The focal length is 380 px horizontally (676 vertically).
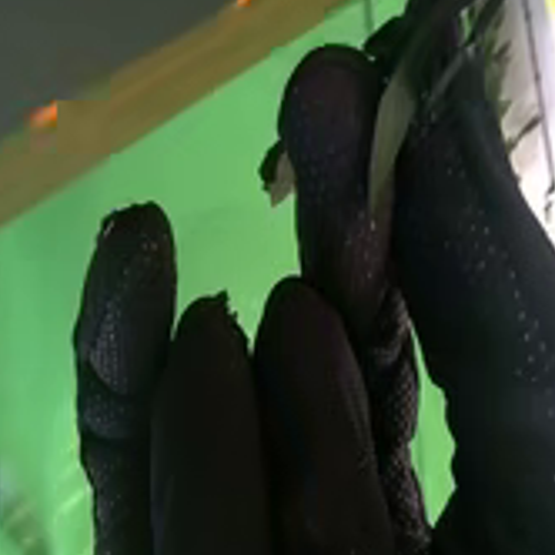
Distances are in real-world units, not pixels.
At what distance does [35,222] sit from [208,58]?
224 millimetres

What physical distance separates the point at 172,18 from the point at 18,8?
0.098 metres

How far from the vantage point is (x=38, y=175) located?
1.084 ft

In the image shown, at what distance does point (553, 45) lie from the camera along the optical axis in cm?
248.5

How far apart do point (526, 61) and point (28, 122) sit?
2942 mm

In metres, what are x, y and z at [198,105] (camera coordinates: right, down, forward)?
(-0.087, -0.107, 0.425)

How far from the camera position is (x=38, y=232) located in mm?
411

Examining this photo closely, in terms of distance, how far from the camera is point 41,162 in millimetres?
317

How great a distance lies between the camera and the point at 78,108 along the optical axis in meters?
0.284

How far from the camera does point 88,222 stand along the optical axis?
0.419 metres

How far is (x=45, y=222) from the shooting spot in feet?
1.343

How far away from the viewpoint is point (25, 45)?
0.214m

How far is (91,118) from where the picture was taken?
0.310 meters

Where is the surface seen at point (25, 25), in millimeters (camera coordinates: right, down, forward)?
(-136, -76, 204)

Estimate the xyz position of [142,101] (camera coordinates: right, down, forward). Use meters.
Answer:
(-0.120, -0.087, 0.338)

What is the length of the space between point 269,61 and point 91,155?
19.9cm

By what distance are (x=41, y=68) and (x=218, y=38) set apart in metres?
0.141

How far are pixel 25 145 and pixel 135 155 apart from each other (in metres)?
0.140
